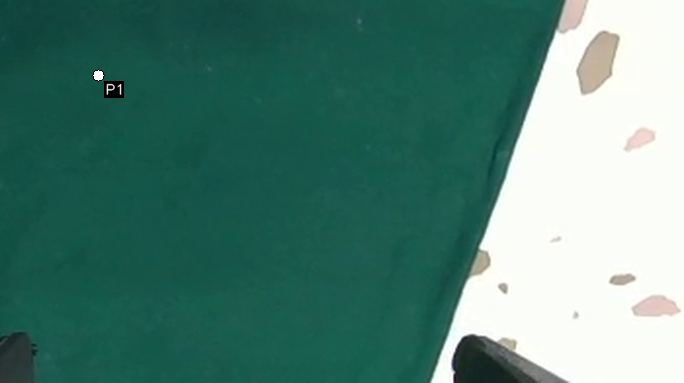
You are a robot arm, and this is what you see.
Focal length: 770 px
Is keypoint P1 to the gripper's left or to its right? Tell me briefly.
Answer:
Measured against the claw, keypoint P1 lies left.
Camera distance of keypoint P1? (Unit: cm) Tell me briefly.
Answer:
Looking through the camera, keypoint P1 is about 22.4 centimetres away.
